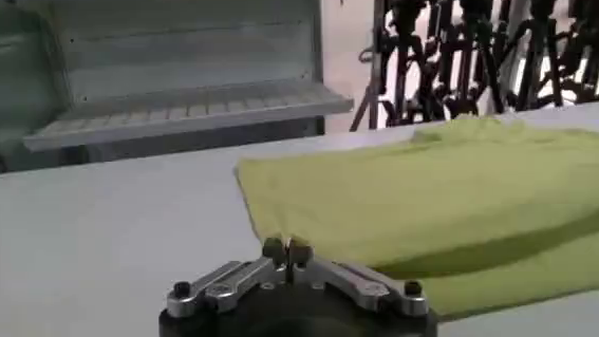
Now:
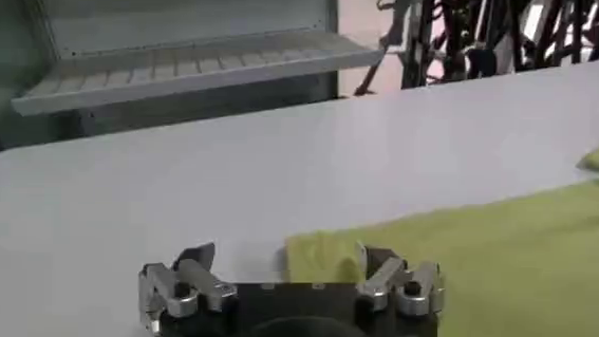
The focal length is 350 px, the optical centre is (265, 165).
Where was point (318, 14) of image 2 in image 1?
[306, 66]
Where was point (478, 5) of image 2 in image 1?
[449, 59]
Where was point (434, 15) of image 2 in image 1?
[406, 67]
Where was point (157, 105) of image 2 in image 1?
[157, 145]
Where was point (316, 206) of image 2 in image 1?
[207, 220]
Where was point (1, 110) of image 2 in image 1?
[14, 146]
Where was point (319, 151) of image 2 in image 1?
[234, 181]
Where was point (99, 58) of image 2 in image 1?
[107, 103]
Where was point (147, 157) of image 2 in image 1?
[100, 183]
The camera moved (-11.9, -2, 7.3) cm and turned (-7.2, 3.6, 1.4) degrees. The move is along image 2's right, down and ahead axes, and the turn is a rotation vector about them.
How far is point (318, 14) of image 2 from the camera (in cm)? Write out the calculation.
Match in image 1: (306, 66)
Lens distortion: small
With the camera's turn undone = (306, 66) rotated by (7.2, -3.6, -1.4) degrees = (282, 16)
Shift in x = 282 − 318 = -36 px
Pixels from centre = 282 − 265 = 17 px
Depth = (focal length × move right − pixels from centre × move ahead) / shift = (350 × (-11.9) − 17 × 7.3) / (-36) = (-4165 − 124.1) / (-36) = -4289.1 / (-36) = 119.1 cm
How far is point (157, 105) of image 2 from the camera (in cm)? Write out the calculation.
Match in image 1: (157, 145)
Lens distortion: small
With the camera's turn undone = (157, 145) rotated by (7.2, -3.6, -1.4) degrees = (130, 102)
Shift in x = 130 − 157 = -27 px
Pixels from centre = 130 − 265 = -135 px
Depth = (focal length × move right − pixels from centre × move ahead) / shift = (350 × (-11.9) − (-135) × 7.3) / (-27) = (-4165 − (-985.5)) / (-27) = -3179.5 / (-27) = 117.8 cm
